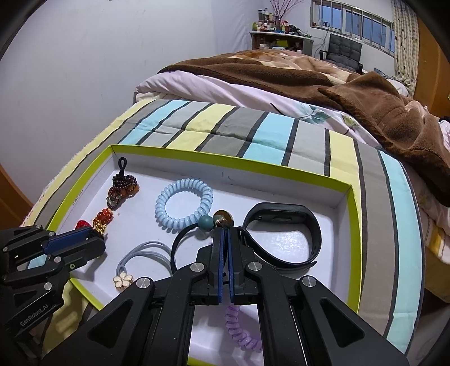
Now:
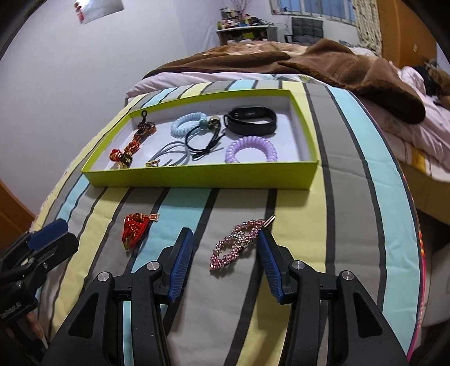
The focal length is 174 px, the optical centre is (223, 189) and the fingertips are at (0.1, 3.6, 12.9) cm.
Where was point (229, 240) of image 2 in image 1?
out of view
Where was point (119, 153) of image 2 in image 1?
[85, 228]
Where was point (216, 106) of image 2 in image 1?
[231, 177]
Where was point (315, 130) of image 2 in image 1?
[362, 262]
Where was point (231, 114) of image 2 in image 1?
[252, 220]
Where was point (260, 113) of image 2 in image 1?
[297, 220]
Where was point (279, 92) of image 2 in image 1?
[334, 184]
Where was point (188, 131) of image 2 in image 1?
[179, 230]
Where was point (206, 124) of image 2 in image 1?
[209, 224]
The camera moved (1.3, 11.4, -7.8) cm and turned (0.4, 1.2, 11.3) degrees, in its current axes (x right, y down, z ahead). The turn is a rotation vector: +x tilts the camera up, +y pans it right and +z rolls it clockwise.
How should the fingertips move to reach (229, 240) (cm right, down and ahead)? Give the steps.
Match in image 1: out of view, so can't triangulate
Depth: about 12.5 cm
Right of the camera = (x - centre x) * depth / focal length = (229 - 223) * 12.5 / 174 = 0.4 cm
Down from the camera = (y - centre y) * depth / focal length = (240 - 189) * 12.5 / 174 = 3.7 cm
From the fingertips = (right, down, depth) - fingertips = (0.4, 3.7, 12.5) - (0.1, 3.6, 12.9) = (0.3, 0.1, -0.4) cm
Would the fingertips close on that exact spot? yes
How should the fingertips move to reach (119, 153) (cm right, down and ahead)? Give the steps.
Match in image 1: (85, 228)
Lens distortion: too large to triangulate
Depth: about 20.4 cm
Right of the camera: about -14.3 cm
Down from the camera: about -4.9 cm
From the fingertips = (right, down, depth) - fingertips = (-14.3, -4.9, 20.4) - (0.1, 3.6, 12.9) = (-14.4, -8.5, 7.5) cm
Would the fingertips close on that exact spot? no
